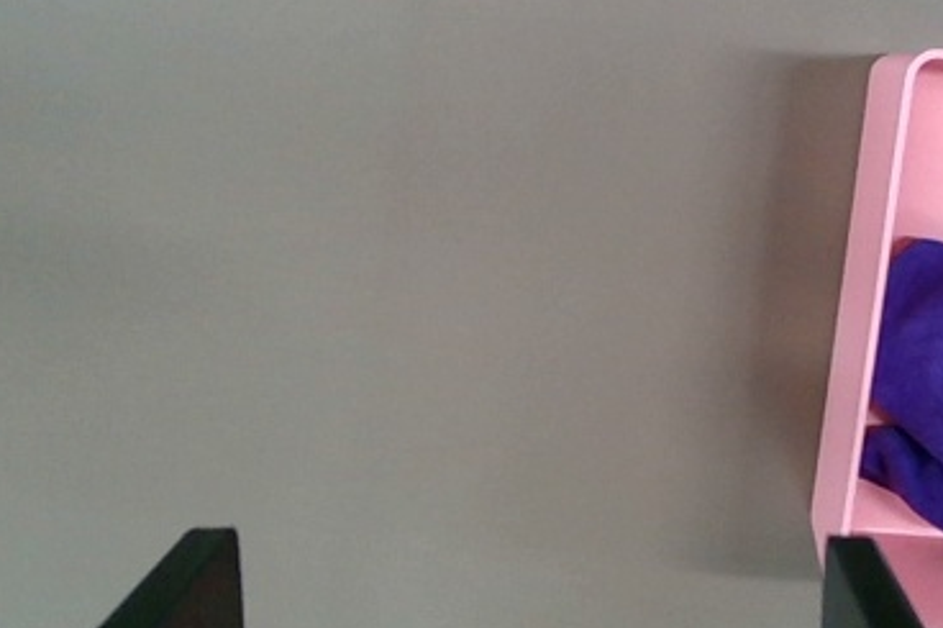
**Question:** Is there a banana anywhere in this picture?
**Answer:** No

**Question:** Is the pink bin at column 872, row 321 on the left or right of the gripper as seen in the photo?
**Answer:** Right

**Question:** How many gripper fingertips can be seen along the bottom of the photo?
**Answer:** Two

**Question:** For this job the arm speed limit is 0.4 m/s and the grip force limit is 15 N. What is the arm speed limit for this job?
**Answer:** 0.4 m/s

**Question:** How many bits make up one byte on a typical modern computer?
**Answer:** Eight bits

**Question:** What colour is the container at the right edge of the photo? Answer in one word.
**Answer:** Pink

